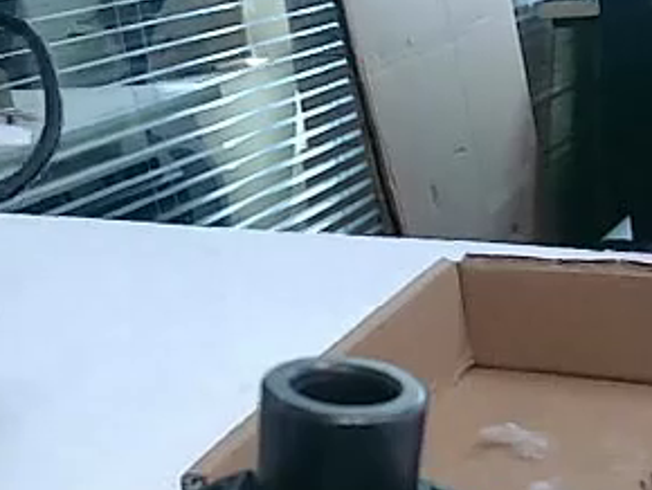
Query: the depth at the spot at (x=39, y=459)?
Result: About 13.7 inches.
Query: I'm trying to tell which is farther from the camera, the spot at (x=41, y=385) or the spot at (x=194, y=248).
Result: The spot at (x=194, y=248), it's more distant.
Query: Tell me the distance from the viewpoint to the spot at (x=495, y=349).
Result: It's 13.8 inches away.
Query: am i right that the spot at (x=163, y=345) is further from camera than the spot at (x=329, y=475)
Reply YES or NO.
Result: YES
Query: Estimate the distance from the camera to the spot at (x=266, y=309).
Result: Somewhere near 17.8 inches.
